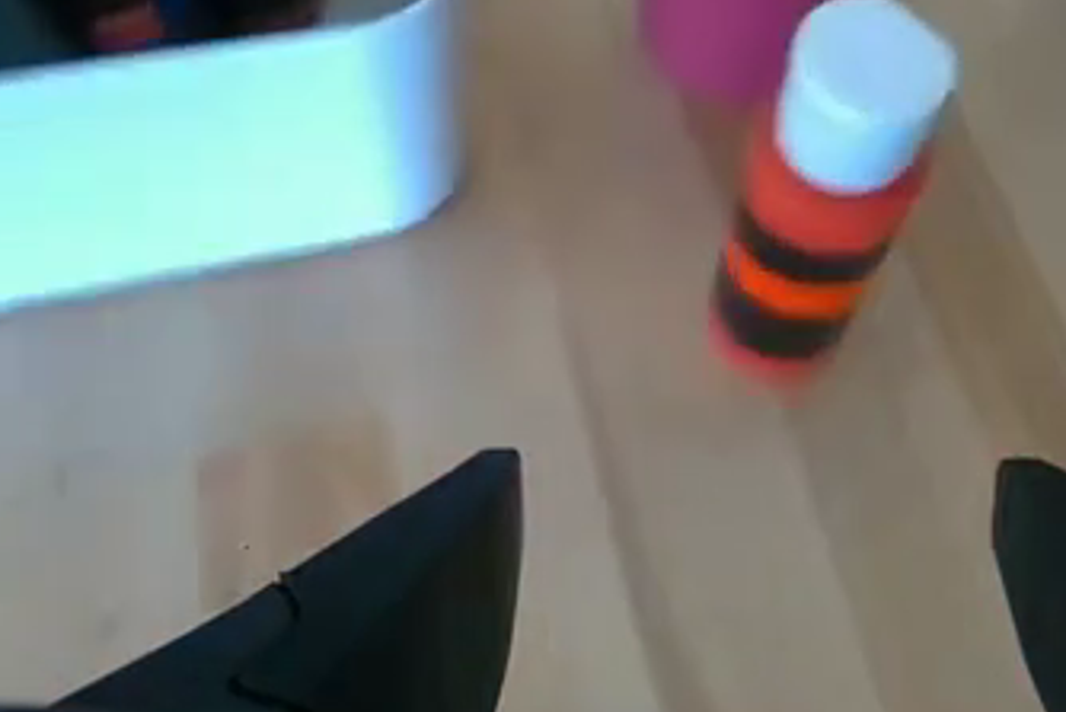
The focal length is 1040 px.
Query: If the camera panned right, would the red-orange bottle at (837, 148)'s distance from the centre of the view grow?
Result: No
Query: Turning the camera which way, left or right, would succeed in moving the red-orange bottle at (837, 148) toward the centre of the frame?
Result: Right
